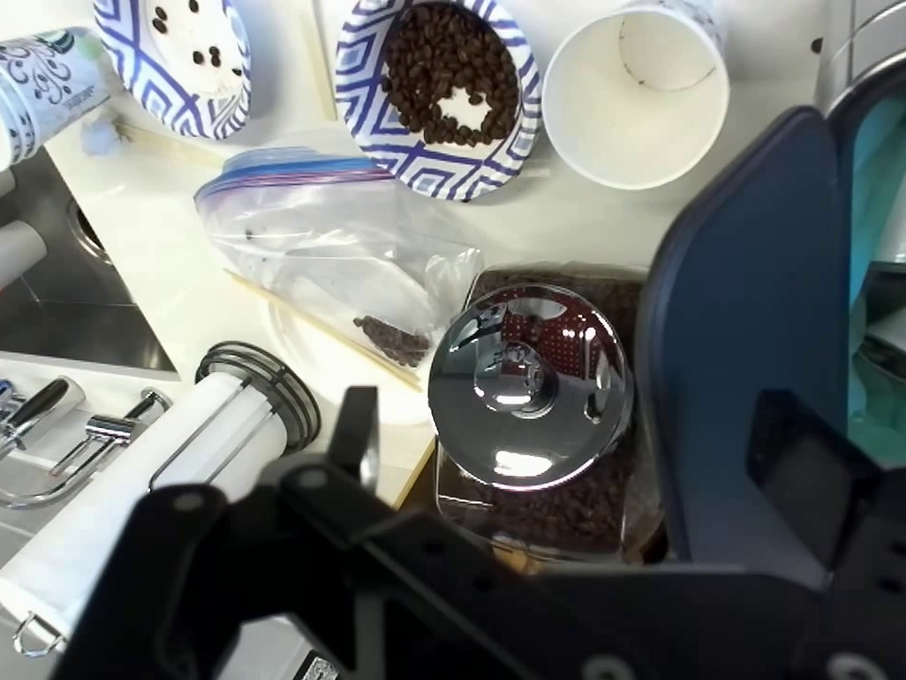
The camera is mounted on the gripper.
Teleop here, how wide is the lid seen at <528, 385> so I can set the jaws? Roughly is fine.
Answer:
5 inches
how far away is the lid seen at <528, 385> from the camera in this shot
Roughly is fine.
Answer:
16 inches
